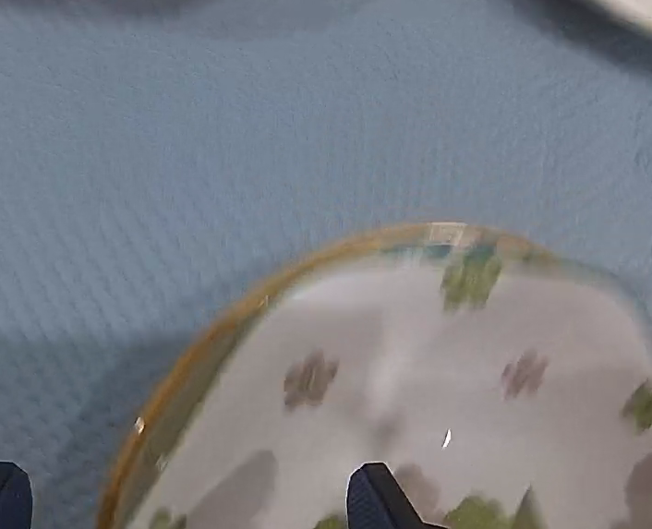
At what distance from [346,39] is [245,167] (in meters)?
0.063

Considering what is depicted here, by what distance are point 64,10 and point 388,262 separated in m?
0.144

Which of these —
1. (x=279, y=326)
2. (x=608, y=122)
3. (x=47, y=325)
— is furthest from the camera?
(x=608, y=122)

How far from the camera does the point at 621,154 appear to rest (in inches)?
8.60

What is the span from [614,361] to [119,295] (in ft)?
0.444

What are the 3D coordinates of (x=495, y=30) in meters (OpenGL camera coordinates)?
(0.073, 0.094, -0.211)

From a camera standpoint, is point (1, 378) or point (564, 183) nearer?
point (1, 378)

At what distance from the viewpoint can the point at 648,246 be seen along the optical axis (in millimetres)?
215

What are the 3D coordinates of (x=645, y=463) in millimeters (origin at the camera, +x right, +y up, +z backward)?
(88, -48, -126)

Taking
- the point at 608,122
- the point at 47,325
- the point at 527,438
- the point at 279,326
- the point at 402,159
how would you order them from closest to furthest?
the point at 279,326 → the point at 527,438 → the point at 47,325 → the point at 402,159 → the point at 608,122

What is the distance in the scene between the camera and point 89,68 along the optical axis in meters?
0.164

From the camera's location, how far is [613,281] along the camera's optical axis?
0.673 feet

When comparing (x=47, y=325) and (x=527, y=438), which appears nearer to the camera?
(x=527, y=438)

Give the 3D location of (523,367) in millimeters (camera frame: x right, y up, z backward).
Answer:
(46, -22, -125)

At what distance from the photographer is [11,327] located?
145mm

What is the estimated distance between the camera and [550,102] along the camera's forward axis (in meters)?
0.212

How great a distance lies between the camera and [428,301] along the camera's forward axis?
11.2 centimetres

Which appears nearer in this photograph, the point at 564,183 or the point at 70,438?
the point at 70,438

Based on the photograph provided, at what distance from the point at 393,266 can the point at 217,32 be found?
0.381 ft

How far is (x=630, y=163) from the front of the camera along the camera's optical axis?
8.63 inches

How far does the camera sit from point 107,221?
0.158 m

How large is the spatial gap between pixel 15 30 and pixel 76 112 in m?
0.041

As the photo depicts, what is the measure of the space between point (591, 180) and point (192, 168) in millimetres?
155
